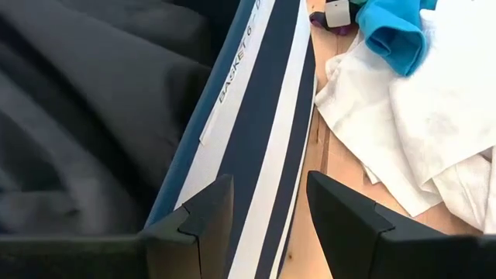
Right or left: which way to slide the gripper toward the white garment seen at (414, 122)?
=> Right.
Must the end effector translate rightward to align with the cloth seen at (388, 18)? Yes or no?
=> Yes.
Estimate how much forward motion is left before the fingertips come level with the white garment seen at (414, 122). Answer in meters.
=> 0.192 m.
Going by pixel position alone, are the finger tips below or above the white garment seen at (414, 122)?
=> Below.
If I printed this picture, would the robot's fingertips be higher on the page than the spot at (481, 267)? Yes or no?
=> Yes.
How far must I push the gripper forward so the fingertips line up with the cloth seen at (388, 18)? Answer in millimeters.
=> 248 mm.
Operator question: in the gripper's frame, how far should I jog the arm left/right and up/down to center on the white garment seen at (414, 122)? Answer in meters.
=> Right: 0.186 m / down: 0.025 m.
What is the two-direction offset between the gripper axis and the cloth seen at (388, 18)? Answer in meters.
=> Right: 0.162 m / up: 0.094 m.
